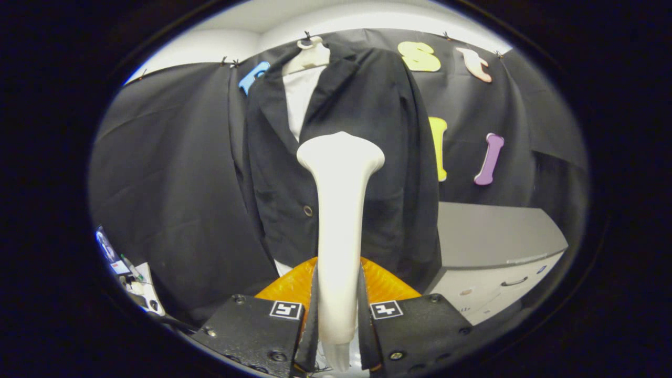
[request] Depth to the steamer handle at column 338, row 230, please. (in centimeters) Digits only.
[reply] 12.4
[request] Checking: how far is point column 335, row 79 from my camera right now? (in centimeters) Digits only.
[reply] 24.1
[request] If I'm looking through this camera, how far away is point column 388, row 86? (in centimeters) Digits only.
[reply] 24.1
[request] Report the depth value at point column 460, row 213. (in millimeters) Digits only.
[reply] 404
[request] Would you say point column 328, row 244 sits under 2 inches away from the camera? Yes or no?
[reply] no
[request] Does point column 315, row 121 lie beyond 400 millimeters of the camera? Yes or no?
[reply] no
